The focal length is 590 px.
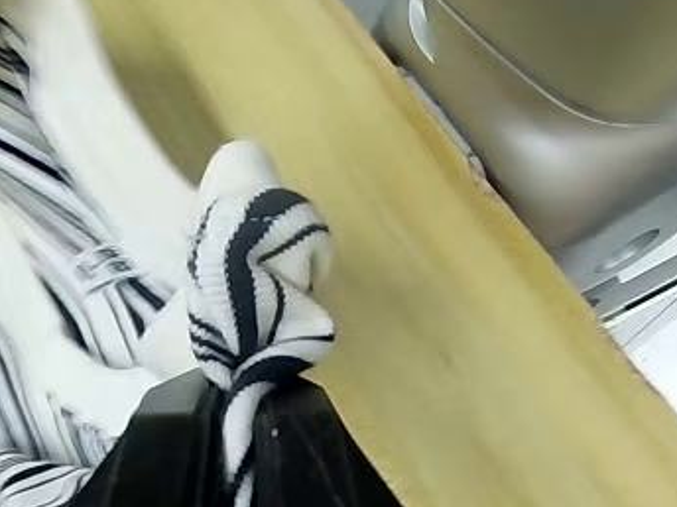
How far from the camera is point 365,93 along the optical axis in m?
0.215

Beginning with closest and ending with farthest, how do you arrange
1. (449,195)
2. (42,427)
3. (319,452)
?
(319,452) → (42,427) → (449,195)

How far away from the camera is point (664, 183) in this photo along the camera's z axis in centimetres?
20.4

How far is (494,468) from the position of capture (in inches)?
6.10

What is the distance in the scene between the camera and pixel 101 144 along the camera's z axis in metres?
0.157

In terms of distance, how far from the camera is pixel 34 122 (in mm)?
160

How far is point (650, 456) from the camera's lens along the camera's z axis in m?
0.154

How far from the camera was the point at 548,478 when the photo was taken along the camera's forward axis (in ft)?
0.502

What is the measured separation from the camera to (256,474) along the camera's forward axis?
61 mm

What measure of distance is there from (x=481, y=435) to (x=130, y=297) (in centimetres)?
9.9

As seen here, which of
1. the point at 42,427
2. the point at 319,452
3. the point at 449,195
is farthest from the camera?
the point at 449,195

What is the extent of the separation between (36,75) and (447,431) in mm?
146

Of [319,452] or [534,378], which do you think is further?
[534,378]

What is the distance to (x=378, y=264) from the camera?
0.185 m

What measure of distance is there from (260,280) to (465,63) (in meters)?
0.142

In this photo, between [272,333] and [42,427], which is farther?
[42,427]

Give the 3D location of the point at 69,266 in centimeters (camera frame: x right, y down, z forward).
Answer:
(-7.3, 0.3, 15.6)

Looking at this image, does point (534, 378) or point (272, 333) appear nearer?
point (272, 333)

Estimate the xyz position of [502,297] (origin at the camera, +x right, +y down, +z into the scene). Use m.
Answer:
(0.046, 0.013, 0.177)

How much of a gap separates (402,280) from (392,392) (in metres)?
0.035

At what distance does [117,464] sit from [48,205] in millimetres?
120

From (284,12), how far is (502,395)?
6.24 inches

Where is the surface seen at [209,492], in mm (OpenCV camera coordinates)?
(-14, 26, 60)
